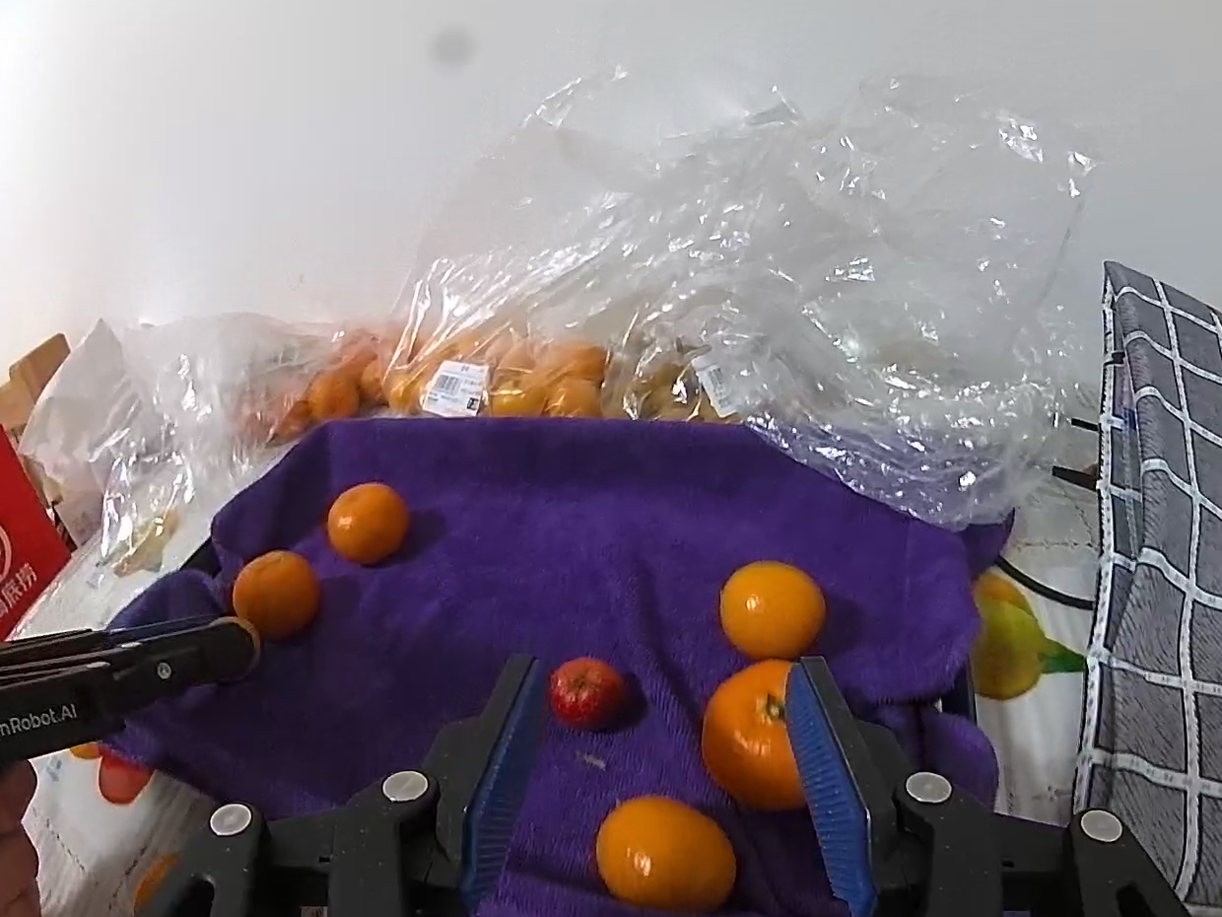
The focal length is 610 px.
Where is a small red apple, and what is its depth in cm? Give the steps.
Position in the image: (585, 687)
Opposite edges: (587, 658), (587, 729)
Apparent span = 729 − 658 = 71 px
Physical span ≈ 2.2 cm
Depth = focal length × physical span ÷ apparent span = 610 × 2.2 ÷ 71 = 18.9 cm
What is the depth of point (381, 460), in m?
0.306
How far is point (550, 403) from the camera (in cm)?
34.0
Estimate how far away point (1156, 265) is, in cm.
31.3
